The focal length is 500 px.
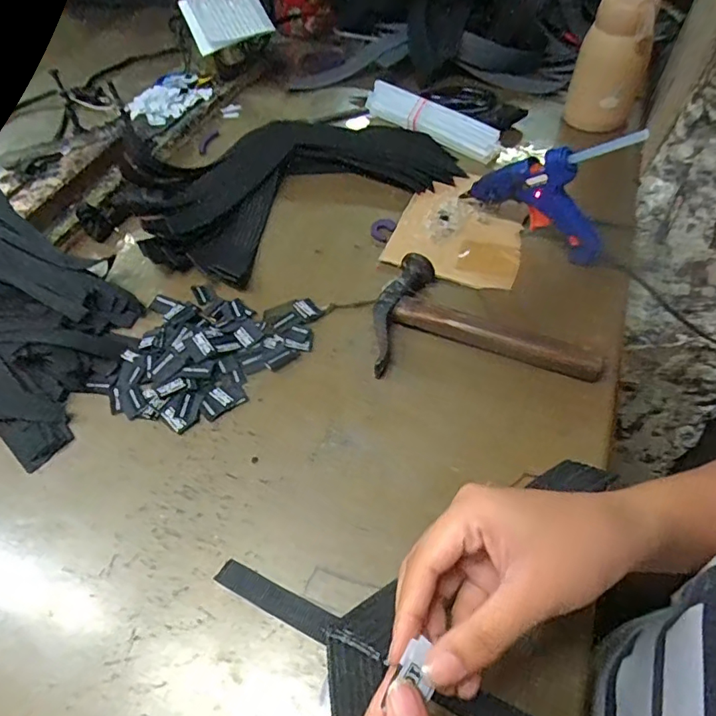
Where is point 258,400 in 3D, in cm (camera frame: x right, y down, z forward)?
(-8.1, 3.5, 40.5)

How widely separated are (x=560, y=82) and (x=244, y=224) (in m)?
0.506

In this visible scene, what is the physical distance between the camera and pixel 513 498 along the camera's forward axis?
0.241 meters

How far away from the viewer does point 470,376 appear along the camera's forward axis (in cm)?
42.0

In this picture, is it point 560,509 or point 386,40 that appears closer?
point 560,509

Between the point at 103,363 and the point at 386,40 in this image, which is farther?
the point at 386,40

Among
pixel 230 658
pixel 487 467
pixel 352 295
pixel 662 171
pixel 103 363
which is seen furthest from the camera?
pixel 662 171

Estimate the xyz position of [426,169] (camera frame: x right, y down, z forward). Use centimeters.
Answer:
(7.7, -21.5, 57.1)

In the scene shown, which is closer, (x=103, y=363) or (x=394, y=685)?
(x=394, y=685)

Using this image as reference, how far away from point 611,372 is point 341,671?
0.942 feet

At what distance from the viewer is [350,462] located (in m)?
0.369

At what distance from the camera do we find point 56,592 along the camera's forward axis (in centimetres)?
32.0

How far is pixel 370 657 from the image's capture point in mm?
290

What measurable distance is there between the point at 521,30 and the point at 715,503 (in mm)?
884

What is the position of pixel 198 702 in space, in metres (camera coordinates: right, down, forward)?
(-0.089, 0.194, 0.282)

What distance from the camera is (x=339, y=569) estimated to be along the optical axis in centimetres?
32.4

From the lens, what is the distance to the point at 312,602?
312mm

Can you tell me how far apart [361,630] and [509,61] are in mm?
728

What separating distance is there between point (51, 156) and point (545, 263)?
1.800 ft

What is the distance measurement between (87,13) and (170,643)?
3.660ft

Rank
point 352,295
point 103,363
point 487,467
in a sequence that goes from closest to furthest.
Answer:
point 487,467
point 103,363
point 352,295

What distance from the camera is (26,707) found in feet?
0.935

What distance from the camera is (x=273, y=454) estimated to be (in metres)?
0.376
